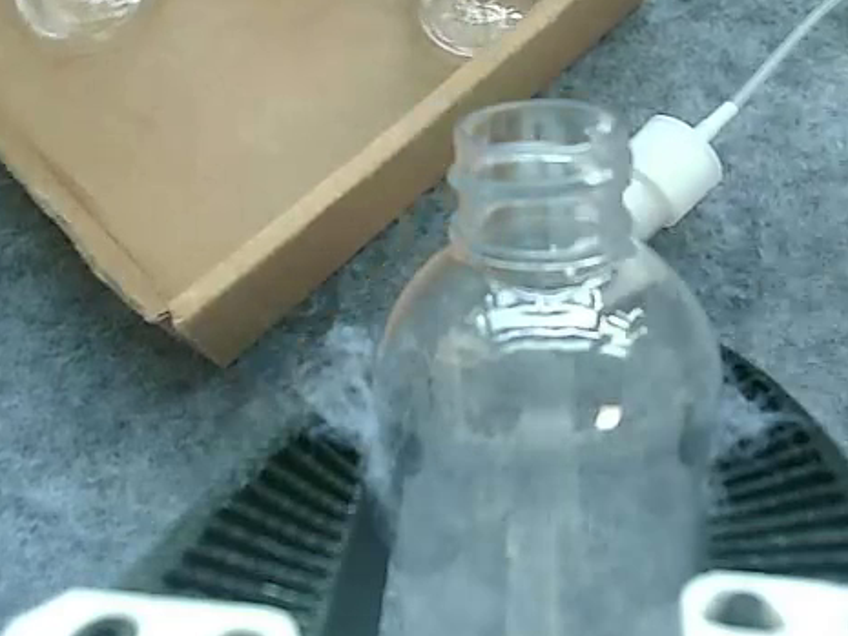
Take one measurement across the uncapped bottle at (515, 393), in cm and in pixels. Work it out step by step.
Real size ≈ 4.3 cm
Edge pixels: (372, 393), (721, 393)
Size in the image = 721 - 372 = 349 px
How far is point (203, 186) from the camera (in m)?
0.208
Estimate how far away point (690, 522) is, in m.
0.094
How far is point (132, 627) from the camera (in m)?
0.075
